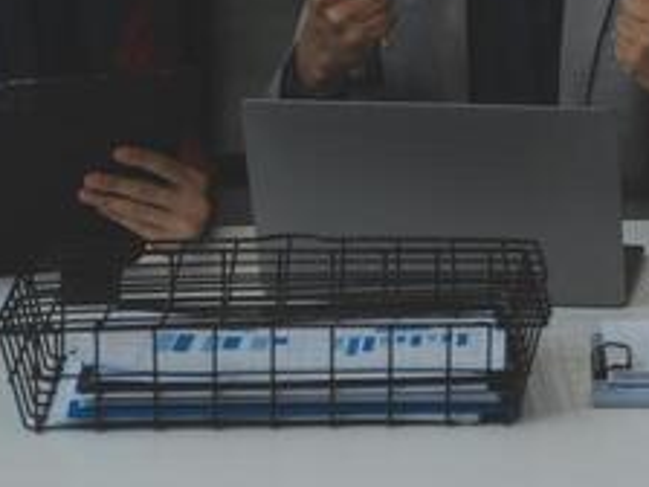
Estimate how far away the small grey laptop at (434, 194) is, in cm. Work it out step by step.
Endpoints: (250, 197), (621, 206)
Physical span ≈ 28.9 cm
Apparent span = √((621 − 250)² + (206 − 197)²) = 371 px
Focal length ≈ 1840 px
Depth = focal length × physical span ÷ apparent span = 1840 × 28.9 ÷ 371 = 143.3 cm
